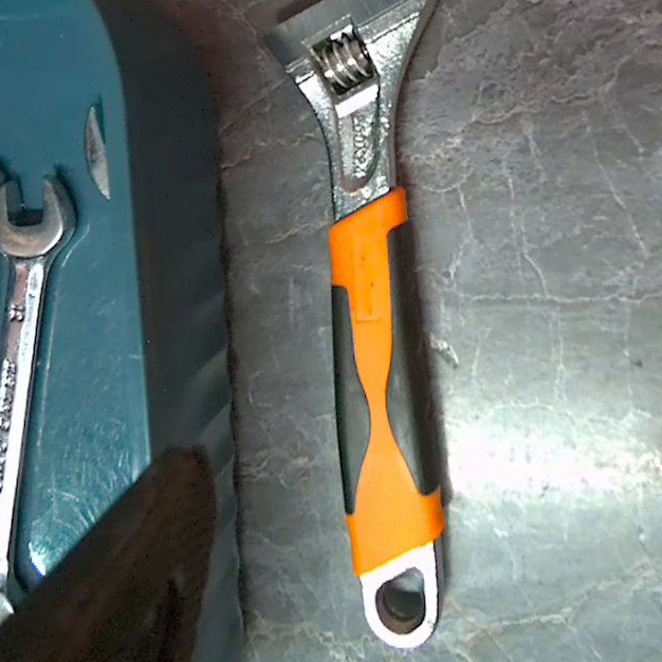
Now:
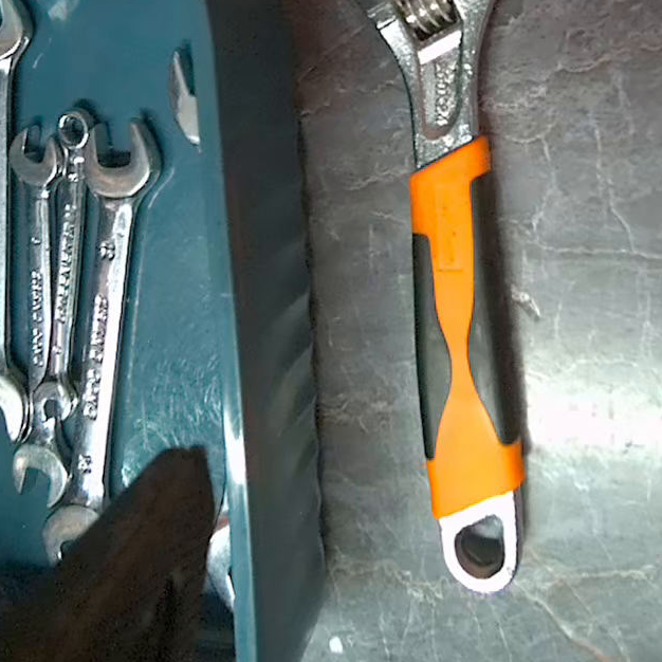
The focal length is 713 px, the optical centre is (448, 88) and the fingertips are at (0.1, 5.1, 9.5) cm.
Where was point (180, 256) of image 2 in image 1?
[93, 316]
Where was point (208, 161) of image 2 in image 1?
[121, 217]
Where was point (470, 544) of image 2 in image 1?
[391, 598]
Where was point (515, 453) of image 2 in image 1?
[435, 502]
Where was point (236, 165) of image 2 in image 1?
[150, 221]
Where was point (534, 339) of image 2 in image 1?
[453, 387]
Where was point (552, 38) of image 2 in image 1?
[466, 91]
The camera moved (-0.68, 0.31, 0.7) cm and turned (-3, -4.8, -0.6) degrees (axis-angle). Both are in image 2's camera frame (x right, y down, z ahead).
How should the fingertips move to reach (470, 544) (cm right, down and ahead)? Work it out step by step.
In image 1: (391, 598)
Lens distortion: small
With the camera's turn undone = (391, 598) rotated by (3, 4.8, 0.6) degrees = (447, 542)
Shift in x = 447 − 470 = -23 px
Pixels from centre = 447 − 448 = -1 px
Depth = (focal length × move right − pixels from centre × move ahead) ÷ shift = (713 × (-0.68) − (-1) × 0.7) ÷ (-23) = (-484.84 − (-0.7)) ÷ (-23) = -484.14 ÷ (-23) = 21.0 cm
Right of the camera ≈ 0.6 cm
Down from the camera ≈ 12.5 cm
From the fingertips = (right, down, depth) − fingertips = (0.6, 12.5, 21.0) − (0.1, 5.1, 9.5) = (0.5, 7.4, 11.5) cm
Would closing now pinch that exact spot? no
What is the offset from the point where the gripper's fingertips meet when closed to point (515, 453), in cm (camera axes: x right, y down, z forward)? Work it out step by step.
In image 1: (435, 502)
Lens distortion: small
With the camera's turn undone = (435, 502) rotated by (3, 4.8, 0.6) degrees = (490, 454)
Shift in x = 490 − 515 = -25 px
Pixels from centre = 490 − 448 = 42 px
Depth = (focal length × move right − pixels from centre × move ahead) ÷ shift = (713 × (-0.68) − 42 × 0.7) ÷ (-25) = (-484.84 − 29.4) ÷ (-25) = -514.24 ÷ (-25) = 20.6 cm
Right of the camera ≈ 1.9 cm
Down from the camera ≈ 9.8 cm
From the fingertips = (right, down, depth) − fingertips = (1.9, 9.8, 20.6) − (0.1, 5.1, 9.5) = (1.8, 4.7, 11.1) cm
Would closing now pinch that exact spot? no
